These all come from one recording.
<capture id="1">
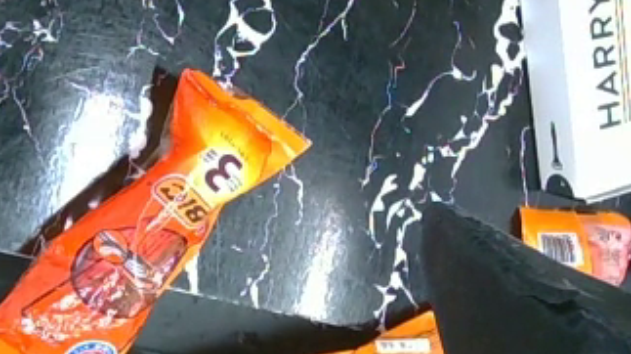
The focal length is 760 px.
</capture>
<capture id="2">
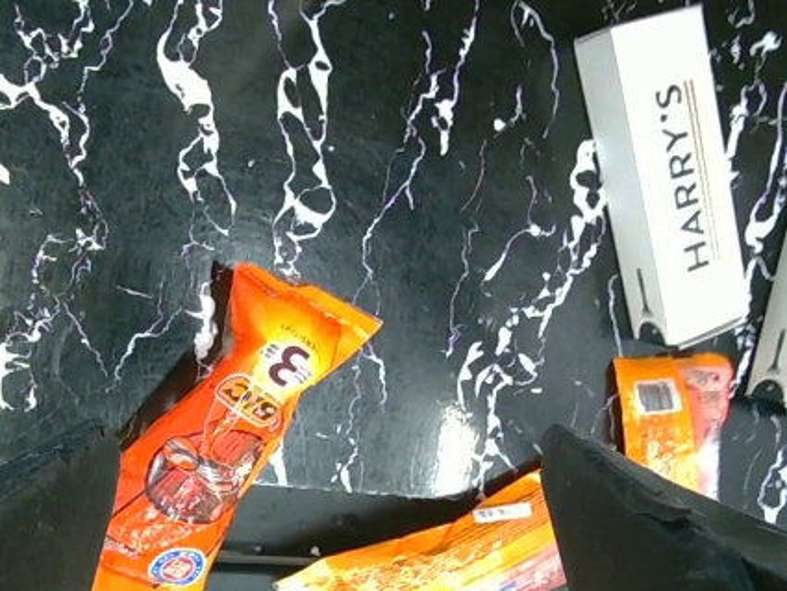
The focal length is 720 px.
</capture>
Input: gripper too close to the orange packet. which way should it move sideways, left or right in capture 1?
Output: Right.
